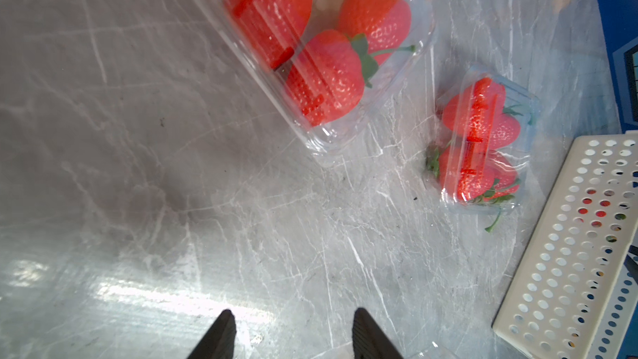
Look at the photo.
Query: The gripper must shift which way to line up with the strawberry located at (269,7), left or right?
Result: Left
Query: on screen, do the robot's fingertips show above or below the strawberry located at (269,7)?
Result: Below
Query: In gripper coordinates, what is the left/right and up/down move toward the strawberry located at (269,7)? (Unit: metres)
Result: Left by 0.011 meters, up by 0.106 meters
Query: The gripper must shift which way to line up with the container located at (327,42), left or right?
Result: Right
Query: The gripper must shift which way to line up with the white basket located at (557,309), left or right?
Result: Right
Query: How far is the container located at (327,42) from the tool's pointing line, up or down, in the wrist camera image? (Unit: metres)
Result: Up by 0.095 meters
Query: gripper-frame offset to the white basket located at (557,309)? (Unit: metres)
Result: Right by 0.330 meters, down by 0.172 meters, forward by 0.137 meters
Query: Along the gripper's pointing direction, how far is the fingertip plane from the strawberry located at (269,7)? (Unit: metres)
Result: 0.049 meters
